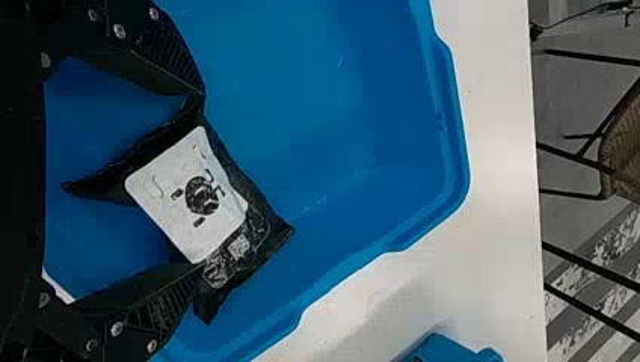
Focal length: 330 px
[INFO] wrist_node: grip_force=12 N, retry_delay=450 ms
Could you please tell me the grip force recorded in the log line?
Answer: The recorded grip force is 12 N.
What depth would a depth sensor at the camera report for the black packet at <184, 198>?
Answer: Maybe 17.9 cm.
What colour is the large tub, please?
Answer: The large tub is blue.
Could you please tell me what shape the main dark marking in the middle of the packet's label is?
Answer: A roughly round blotch
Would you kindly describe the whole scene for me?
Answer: A black gripper reaches in from the left around a dark, shiny packet with a white label, above a large blue tub. The tub rests on a white surface, with part of another blue object at the bottom edge. On the right, beyond the surface, there are thin dark legs and part of what looks like a woven chair on a grey floor.
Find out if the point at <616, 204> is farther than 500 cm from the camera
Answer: No.
